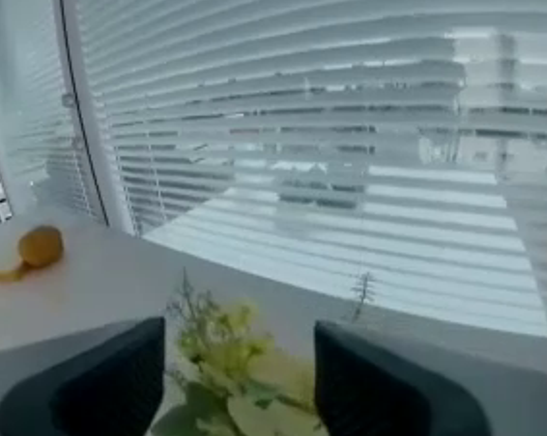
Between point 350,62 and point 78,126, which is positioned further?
point 78,126

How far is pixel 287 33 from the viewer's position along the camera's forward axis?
0.912ft

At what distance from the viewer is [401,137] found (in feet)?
0.901

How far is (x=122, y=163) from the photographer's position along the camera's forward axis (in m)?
0.532

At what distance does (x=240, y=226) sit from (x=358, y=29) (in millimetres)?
312

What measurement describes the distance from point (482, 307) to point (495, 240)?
90 mm

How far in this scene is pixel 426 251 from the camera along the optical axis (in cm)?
31.7

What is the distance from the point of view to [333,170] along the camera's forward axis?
13.02 inches

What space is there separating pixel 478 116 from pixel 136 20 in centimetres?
47.6

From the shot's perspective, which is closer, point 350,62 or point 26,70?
point 350,62

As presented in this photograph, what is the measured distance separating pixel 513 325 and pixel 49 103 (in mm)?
980

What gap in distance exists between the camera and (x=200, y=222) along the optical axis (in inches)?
19.45

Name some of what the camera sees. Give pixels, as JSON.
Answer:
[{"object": "flowers", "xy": [240, 406]}]

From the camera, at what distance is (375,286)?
14.57 inches

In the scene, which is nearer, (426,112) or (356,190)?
(426,112)

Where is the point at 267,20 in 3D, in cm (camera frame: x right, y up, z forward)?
(-0.4, 21.9, 27.9)

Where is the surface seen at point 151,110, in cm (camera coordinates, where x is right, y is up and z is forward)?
(-20.0, 17.3, 43.3)

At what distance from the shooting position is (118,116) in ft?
1.570
